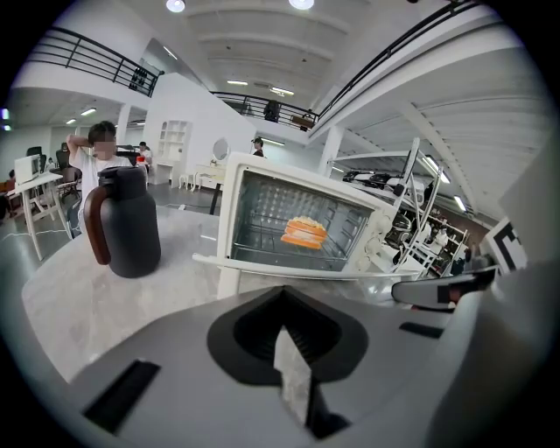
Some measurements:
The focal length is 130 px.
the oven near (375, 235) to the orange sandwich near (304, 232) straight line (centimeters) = 19.4
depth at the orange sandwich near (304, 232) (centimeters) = 33.0
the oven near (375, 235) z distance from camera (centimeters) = 30.0
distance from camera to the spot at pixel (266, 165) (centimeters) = 20.7
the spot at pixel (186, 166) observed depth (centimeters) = 301.2
